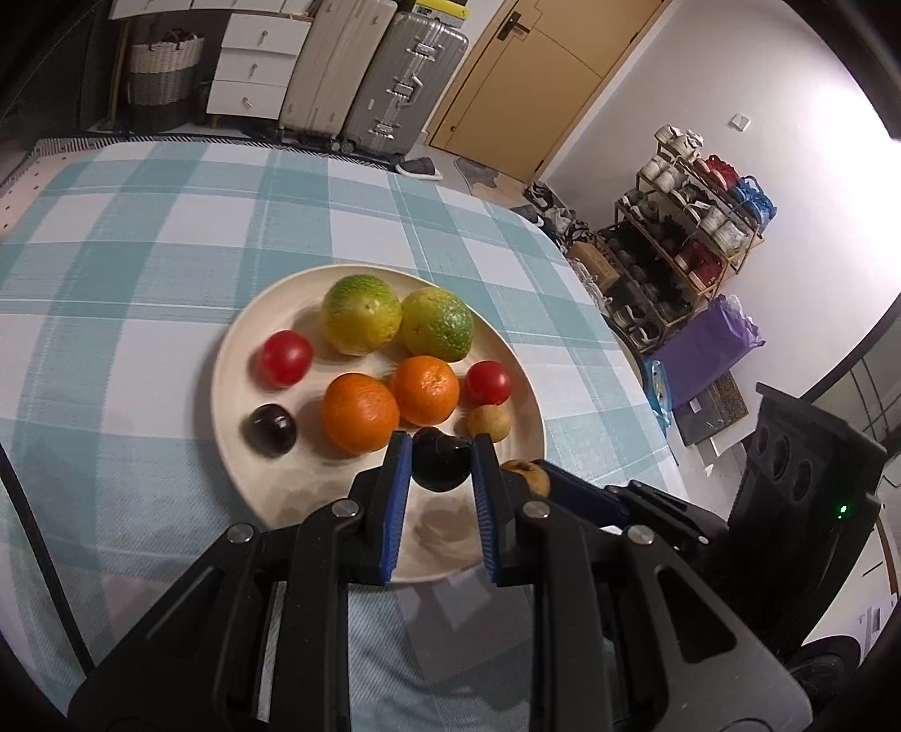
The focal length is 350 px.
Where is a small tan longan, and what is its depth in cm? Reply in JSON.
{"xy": [490, 423], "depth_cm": 22.8}
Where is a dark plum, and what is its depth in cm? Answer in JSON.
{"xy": [269, 429], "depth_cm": 15.9}
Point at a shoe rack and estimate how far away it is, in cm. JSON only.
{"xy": [676, 242], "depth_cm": 146.7}
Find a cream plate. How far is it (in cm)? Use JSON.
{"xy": [237, 361], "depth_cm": 17.8}
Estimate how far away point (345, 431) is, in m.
0.176
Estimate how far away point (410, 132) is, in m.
1.420
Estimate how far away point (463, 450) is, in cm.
13.7
